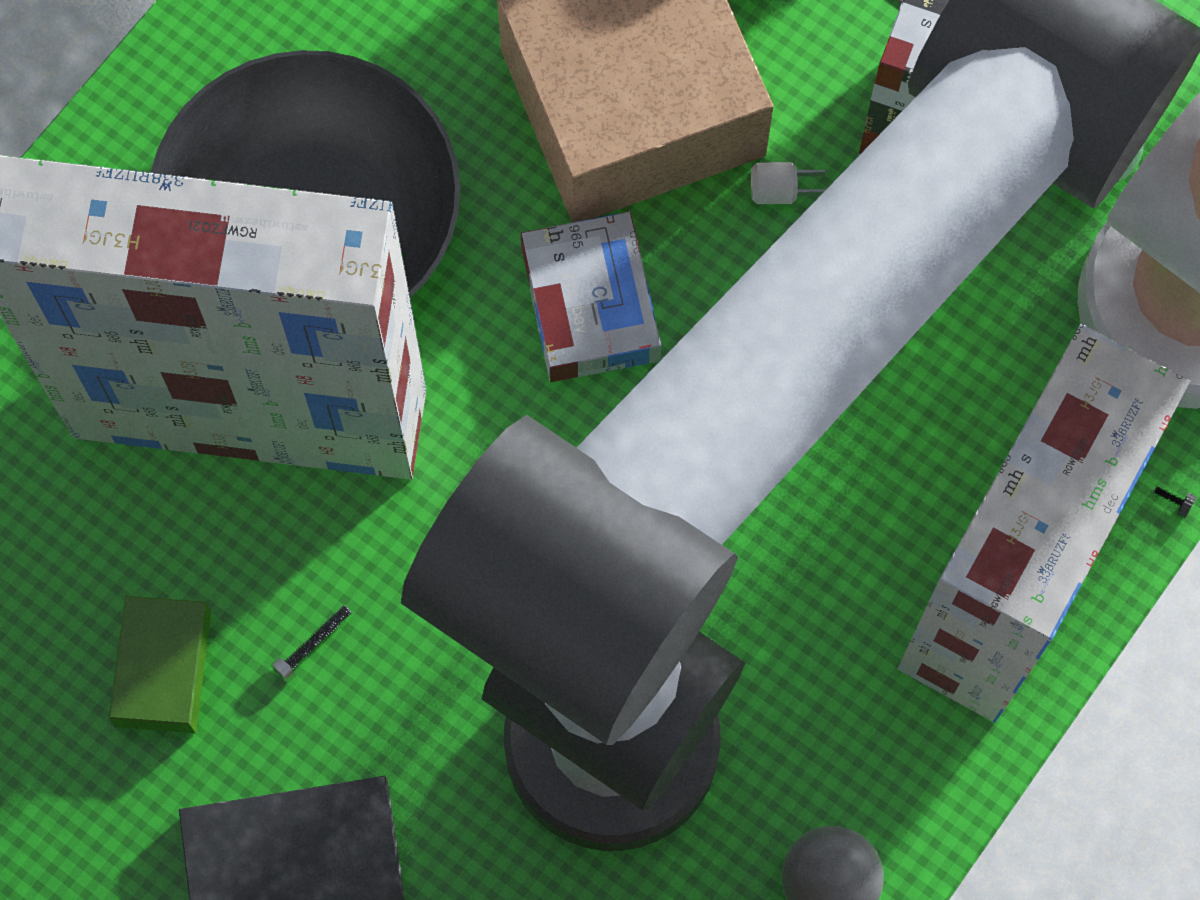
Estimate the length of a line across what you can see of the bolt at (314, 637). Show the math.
Actual span ≈ 5.5 cm
Endpoints: (278, 674), (346, 606)
Span in pixels = √((346 - 278)² + (674 - 606)²) = 96 px
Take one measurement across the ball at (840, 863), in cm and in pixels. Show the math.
Actual span ≈ 5.3 cm
Endpoints: (784, 863), (881, 863)
Span in pixels = 881 - 784 = 97 px
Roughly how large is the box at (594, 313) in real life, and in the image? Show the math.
Actual span ≈ 9.2 cm
Endpoints: (575, 222), (607, 370)
Span in pixels = √((607 - 575)² + (370 - 222)²) = 151 px
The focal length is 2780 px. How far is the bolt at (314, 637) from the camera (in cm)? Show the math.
Depth = focal length × actual span / span in pixels = 2780 × 5.5 / 96 = 159.3 cm
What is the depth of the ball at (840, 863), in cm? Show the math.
Depth = focal length × actual span / span in pixels = 2780 × 5.3 / 97 = 151.9 cm
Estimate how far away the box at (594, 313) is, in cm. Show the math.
Depth = focal length × actual span / span in pixels = 2780 × 9.2 / 151 = 169.4 cm
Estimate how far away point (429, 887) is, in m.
1.576
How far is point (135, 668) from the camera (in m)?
1.586
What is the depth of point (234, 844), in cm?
156.1
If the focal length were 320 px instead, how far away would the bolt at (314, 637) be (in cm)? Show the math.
Depth = focal length × actual span / span in pixels = 320 × 5.5 / 96 = 18.3 cm
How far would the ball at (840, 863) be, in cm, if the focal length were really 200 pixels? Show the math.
Depth = focal length × actual span / span in pixels = 200 × 5.3 / 97 = 10.9 cm
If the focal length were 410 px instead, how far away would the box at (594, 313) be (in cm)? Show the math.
Depth = focal length × actual span / span in pixels = 410 × 9.2 / 151 = 25.0 cm
